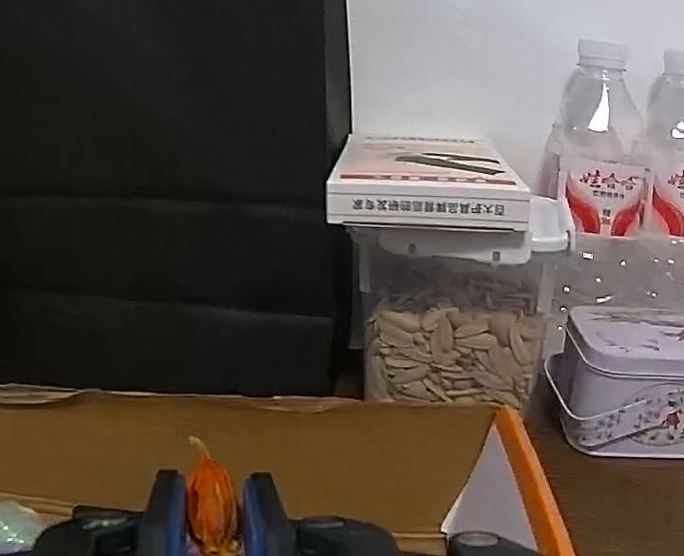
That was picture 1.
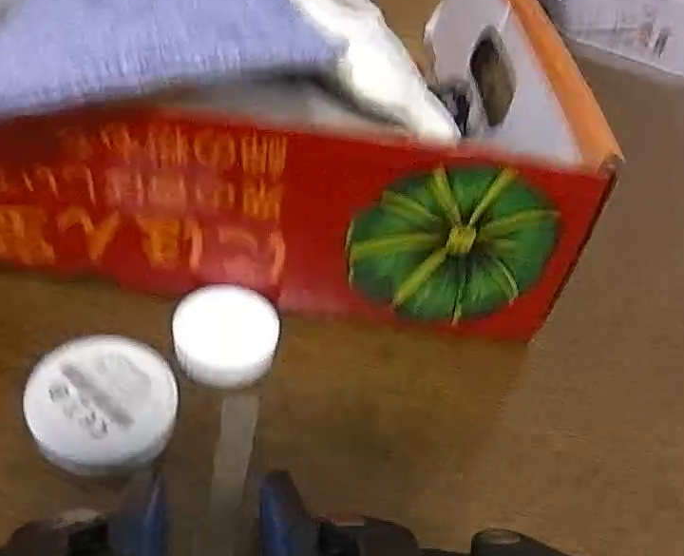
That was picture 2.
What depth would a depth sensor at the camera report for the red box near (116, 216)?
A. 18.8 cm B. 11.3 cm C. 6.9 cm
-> A. 18.8 cm
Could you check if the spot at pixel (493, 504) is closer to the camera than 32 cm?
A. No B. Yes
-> B. Yes
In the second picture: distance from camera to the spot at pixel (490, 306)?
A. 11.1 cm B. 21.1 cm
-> B. 21.1 cm
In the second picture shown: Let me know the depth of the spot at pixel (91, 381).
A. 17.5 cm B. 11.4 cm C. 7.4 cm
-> A. 17.5 cm
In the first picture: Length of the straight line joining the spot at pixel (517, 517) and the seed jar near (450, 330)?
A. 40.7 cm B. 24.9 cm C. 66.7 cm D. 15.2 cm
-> D. 15.2 cm
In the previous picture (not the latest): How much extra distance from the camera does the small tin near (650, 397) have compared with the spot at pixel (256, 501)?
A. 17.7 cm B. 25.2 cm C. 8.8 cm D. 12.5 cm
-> B. 25.2 cm
